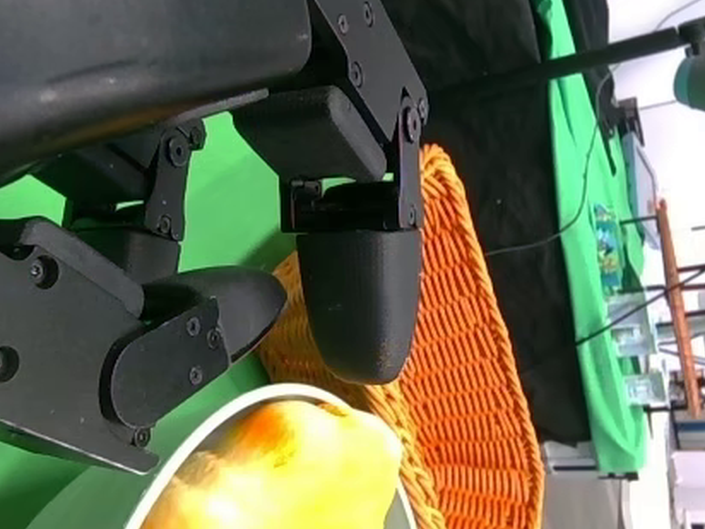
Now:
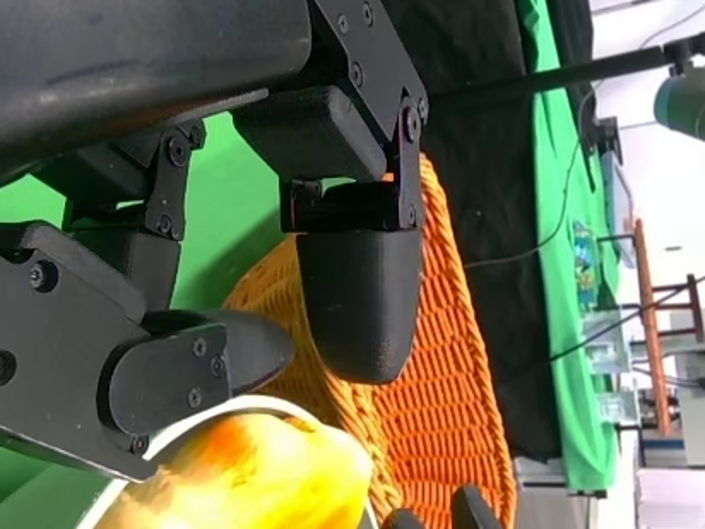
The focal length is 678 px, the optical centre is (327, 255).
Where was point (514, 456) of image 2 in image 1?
[542, 440]
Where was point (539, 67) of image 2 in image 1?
[554, 53]
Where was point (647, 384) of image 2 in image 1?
[676, 365]
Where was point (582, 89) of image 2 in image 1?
[599, 73]
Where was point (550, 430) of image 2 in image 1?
[578, 414]
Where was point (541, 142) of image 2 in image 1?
[559, 128]
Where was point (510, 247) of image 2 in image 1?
[532, 233]
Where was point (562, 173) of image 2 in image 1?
[581, 158]
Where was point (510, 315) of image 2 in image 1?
[534, 301]
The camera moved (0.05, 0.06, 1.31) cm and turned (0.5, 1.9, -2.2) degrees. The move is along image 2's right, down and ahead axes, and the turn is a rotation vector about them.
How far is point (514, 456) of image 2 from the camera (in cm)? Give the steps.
In image 1: (542, 440)
Lens distortion: small
With the camera's turn undone = (542, 440) rotated by (-0.5, -1.9, 2.2) degrees = (511, 452)
Disparity in y = 452 - 456 = -4 px, too small to triangulate
Depth by eye ≈ 109.2 cm
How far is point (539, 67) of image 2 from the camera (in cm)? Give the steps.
In image 1: (554, 53)
Lens distortion: small
With the camera's turn undone = (554, 53) rotated by (-0.5, -1.9, 2.2) degrees = (536, 70)
Disparity in x = 536 - 539 = -3 px, too small to triangulate
Depth by eye ≈ 86.5 cm
